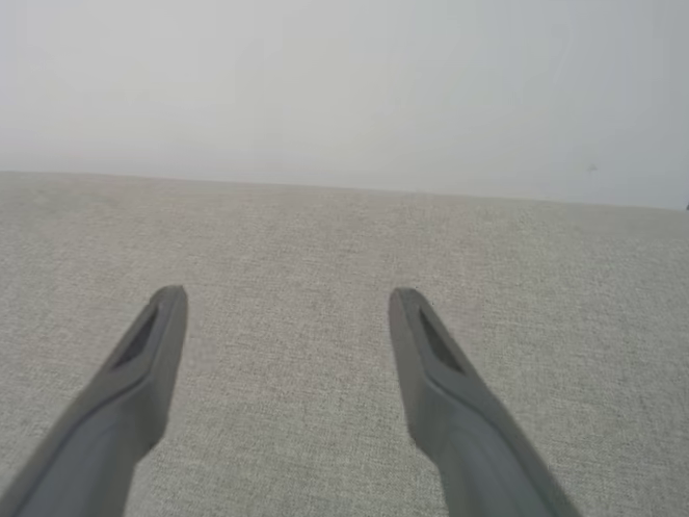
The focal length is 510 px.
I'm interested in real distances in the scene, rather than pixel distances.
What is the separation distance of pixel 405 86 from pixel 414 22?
0.209 ft

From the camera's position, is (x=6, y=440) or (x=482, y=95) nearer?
(x=6, y=440)

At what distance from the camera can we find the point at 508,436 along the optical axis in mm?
74

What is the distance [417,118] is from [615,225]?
0.23 metres

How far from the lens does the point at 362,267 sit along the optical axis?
1.058 feet

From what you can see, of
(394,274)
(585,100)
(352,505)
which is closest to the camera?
(352,505)

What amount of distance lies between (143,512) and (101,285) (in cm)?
15.2

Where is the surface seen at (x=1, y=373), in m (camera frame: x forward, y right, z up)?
(0.251, -0.178, -0.061)

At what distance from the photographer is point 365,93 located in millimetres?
528

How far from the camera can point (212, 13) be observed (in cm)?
48.3

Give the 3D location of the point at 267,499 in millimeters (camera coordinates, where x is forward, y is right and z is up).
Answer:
(207, -31, -95)

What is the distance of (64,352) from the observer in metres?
0.26

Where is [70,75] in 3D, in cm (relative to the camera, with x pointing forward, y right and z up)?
(52.7, -30.9, 20.6)

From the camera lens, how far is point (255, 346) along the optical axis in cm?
26.6

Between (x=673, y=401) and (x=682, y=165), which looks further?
(x=682, y=165)

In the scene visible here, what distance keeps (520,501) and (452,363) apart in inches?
0.99

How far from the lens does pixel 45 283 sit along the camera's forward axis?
310mm

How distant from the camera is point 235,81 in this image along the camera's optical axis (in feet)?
1.72

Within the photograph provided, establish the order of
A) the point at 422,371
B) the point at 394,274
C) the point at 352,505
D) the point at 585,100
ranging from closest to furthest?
the point at 422,371 → the point at 352,505 → the point at 394,274 → the point at 585,100

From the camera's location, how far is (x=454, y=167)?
0.57 metres

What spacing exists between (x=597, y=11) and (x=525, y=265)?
29.0 centimetres

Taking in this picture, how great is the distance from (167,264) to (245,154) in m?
0.28

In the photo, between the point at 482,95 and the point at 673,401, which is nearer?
the point at 673,401
